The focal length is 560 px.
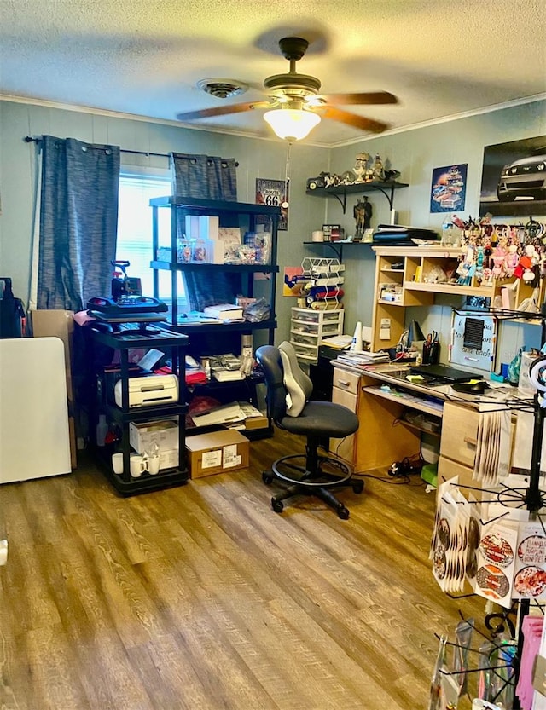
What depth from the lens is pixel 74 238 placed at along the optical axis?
373 centimetres

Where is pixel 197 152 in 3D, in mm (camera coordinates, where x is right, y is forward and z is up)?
(-568, 4180, 1521)

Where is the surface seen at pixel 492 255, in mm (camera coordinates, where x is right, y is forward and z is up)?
(1217, 3076, 553)

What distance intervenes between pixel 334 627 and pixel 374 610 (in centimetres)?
21

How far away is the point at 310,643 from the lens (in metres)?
2.12

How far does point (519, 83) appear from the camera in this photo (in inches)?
112

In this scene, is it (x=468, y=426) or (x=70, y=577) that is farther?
(x=468, y=426)

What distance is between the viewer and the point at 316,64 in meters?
2.69

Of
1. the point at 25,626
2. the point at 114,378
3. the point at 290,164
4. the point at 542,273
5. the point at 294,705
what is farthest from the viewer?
the point at 290,164

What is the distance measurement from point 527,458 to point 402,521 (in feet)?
6.16

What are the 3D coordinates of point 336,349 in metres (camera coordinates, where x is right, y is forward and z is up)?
(0.49, 4.27, 0.05)

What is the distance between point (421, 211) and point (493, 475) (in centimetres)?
293

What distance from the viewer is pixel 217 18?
7.10ft

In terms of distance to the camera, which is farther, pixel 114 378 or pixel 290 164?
pixel 290 164

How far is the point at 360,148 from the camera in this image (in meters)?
4.40

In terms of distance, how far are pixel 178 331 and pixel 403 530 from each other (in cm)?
194

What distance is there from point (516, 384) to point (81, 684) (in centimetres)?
253

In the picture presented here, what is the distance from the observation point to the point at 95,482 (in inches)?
137

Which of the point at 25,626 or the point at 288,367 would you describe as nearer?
the point at 25,626

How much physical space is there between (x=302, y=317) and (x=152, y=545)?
240cm

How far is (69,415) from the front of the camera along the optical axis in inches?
145

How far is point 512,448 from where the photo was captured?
1.43 m

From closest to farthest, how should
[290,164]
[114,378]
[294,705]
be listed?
[294,705] → [114,378] → [290,164]
